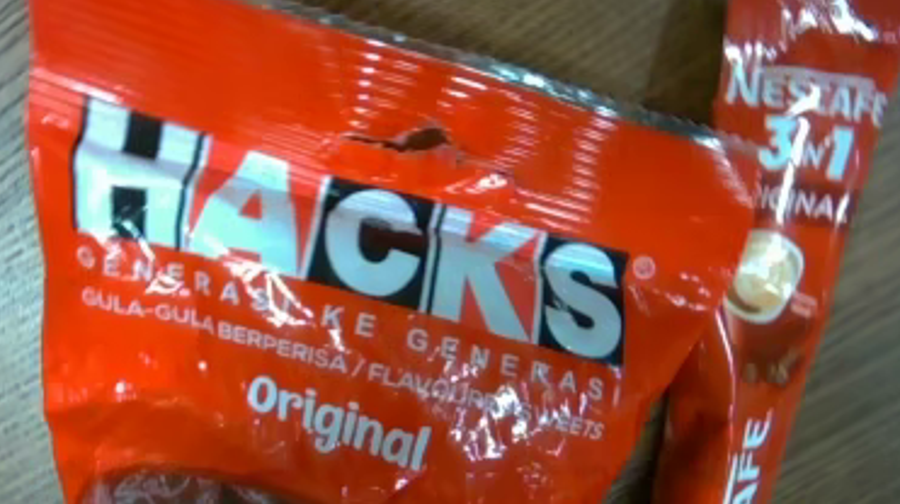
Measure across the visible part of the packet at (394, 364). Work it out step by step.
Actual size ≈ 10.3 cm
Edges: (44, 364), (678, 364)
Apparent size = 678 - 44 = 634 px
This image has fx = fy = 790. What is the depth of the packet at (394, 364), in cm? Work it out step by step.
Distance = focal length * actual size / apparent size = 790 * 10.3 / 634 = 12.8 cm
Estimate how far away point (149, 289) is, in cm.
11.9
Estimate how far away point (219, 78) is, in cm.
11.0
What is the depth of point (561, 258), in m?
0.124
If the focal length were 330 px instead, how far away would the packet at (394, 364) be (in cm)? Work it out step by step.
Distance = focal length * actual size / apparent size = 330 * 10.3 / 634 = 5.4 cm
